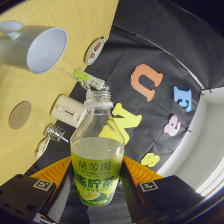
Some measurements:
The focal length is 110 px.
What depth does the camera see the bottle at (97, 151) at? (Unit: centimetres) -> 9.3 centimetres.
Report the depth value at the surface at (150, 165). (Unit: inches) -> It's 43.2 inches away.
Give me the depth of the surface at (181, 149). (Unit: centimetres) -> 119.9 centimetres or so.
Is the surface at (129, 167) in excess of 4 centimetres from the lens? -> Yep
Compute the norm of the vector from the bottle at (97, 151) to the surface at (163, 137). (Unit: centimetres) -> approx 113.8 centimetres
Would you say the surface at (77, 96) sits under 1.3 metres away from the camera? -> Yep
